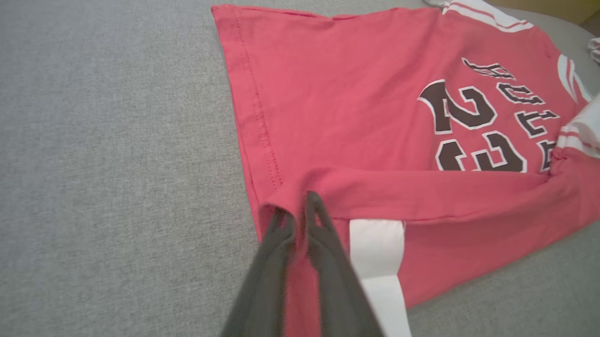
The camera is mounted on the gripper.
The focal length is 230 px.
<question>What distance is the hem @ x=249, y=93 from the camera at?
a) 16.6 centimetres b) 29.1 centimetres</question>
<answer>a</answer>
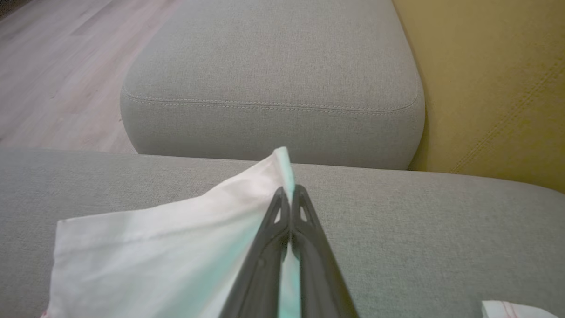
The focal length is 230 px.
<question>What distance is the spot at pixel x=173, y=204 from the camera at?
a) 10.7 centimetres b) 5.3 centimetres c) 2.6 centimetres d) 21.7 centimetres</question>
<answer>d</answer>
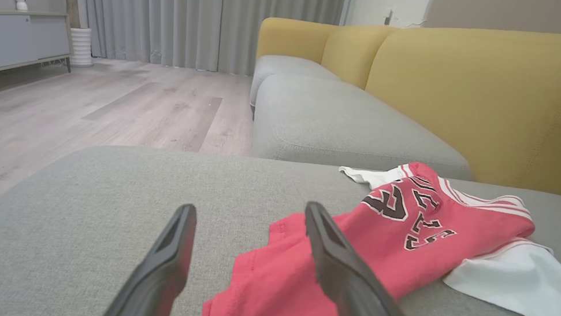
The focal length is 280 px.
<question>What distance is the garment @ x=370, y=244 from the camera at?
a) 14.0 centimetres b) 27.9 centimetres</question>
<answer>b</answer>
